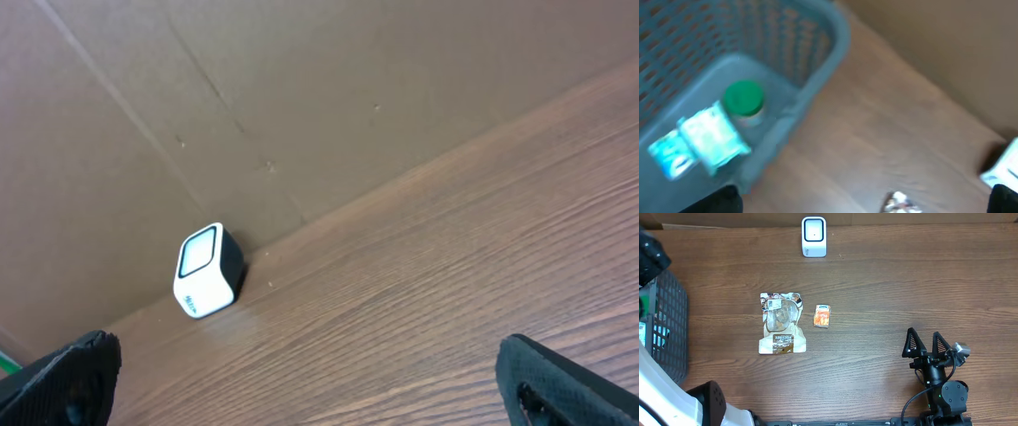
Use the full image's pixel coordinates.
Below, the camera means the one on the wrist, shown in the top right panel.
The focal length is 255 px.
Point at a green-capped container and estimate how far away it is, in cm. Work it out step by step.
Position in the image: (745, 97)
Opposite edges: (723, 105), (764, 102)
Size in pixels = sqrt((764 - 723)^2 + (105 - 102)^2) = 41 px
Physical size ≈ 7.0 cm
Distance = focal length * physical size / size in pixels = 255 * 7.0 / 41 = 43.5 cm
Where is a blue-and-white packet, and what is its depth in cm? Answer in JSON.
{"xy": [699, 141], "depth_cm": 47.0}
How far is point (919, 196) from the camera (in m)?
0.574
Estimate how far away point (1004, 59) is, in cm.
54.1
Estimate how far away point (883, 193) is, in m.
0.559
